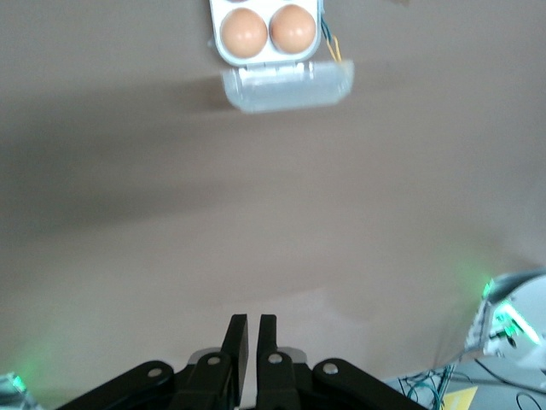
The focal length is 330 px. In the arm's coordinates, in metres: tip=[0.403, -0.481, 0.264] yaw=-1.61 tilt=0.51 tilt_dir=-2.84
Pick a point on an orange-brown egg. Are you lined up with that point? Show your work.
Orange-brown egg: at (243, 27)
Spot straight below the gripper: (222, 142)
Error right in the image ≈ 0.027 m
Error up in the image ≈ 0.121 m
Image right, in the arm's axes = (cos(yaw), sin(yaw)) = (cos(-1.61), sin(-1.61)) = (-0.039, -0.999)
Image up, in the arm's axes = (-sin(yaw), cos(yaw)) = (0.999, -0.039)
Move = error right × image right + error up × image up = 0.027 × (-0.039, -0.999) + 0.121 × (0.999, -0.039) = (0.120, -0.032) m
Goal = tip + move = (0.403, -0.481) + (0.120, -0.032) = (0.523, -0.513) m
Distance to move = √(0.120² + (-0.032)²) = 0.124 m
Lined up (within 0.02 m)? 0.124 ≥ 0.02, so no
